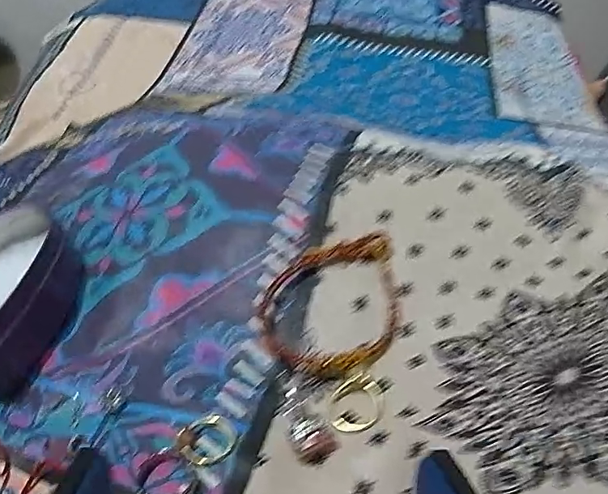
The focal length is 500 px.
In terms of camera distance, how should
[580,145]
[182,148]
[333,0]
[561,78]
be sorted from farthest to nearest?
1. [333,0]
2. [561,78]
3. [580,145]
4. [182,148]

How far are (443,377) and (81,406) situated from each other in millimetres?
146

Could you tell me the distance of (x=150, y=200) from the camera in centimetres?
26.0

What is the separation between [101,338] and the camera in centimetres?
21.1

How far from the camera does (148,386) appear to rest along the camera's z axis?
19.2 cm

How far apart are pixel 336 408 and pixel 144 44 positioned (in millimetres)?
611

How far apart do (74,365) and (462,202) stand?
0.195 m

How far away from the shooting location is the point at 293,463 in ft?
0.530

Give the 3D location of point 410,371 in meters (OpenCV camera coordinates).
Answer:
(0.042, 0.047, 0.186)

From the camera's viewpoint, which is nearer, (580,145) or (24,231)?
(24,231)

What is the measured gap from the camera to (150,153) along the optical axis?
0.294 metres

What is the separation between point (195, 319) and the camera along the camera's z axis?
21.4cm

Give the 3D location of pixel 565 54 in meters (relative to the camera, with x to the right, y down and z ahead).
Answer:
(0.339, -0.261, 0.553)

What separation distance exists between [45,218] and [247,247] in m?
0.104

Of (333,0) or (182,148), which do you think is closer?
(182,148)

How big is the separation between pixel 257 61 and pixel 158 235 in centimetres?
40.5

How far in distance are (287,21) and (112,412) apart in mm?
579

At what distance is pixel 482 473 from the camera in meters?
0.132

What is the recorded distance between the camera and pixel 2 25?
1422 mm

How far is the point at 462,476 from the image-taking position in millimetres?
96

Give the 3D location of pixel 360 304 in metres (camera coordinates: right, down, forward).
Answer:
(0.024, 0.024, 0.211)

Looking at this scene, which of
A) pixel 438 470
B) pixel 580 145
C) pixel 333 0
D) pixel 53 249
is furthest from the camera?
pixel 333 0

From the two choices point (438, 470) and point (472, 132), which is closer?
point (438, 470)
